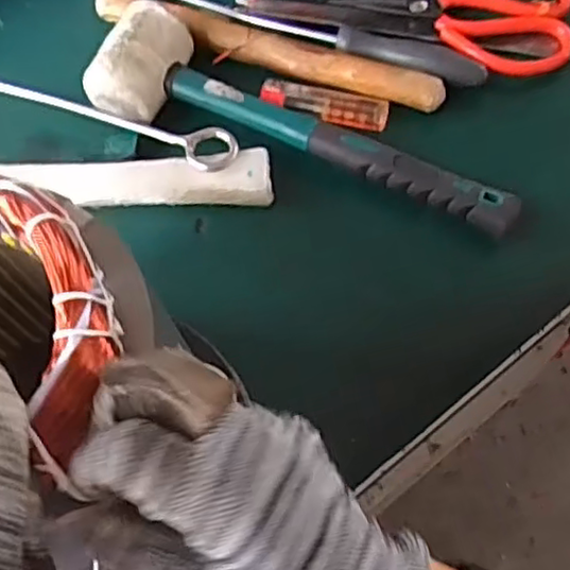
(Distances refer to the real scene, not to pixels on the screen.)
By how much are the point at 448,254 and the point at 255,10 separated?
22.4cm

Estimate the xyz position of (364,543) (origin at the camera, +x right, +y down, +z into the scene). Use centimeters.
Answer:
(3.0, 9.7, 24.0)

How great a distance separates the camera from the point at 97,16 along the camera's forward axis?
0.532 meters

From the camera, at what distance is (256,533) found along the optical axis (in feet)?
0.685

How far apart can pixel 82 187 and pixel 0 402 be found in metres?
0.258

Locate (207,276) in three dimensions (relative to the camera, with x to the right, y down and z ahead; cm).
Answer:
(-4.8, -0.3, 45.6)

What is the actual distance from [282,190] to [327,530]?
27.3 cm

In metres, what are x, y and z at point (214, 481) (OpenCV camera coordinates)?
(-0.021, 0.062, 0.209)

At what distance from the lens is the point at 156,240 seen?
0.460m

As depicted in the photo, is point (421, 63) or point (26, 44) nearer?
point (421, 63)

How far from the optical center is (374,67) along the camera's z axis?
47.2cm

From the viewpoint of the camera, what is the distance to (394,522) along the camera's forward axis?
961 mm

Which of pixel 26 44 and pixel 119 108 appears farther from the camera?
pixel 26 44

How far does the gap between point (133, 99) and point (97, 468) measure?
0.307m

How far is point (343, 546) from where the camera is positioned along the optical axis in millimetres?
232

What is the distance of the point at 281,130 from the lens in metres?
0.459

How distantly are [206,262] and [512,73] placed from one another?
0.248m

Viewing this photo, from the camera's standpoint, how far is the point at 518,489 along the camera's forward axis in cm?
107.8

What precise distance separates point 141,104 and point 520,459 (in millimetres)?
878

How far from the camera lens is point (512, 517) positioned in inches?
39.89
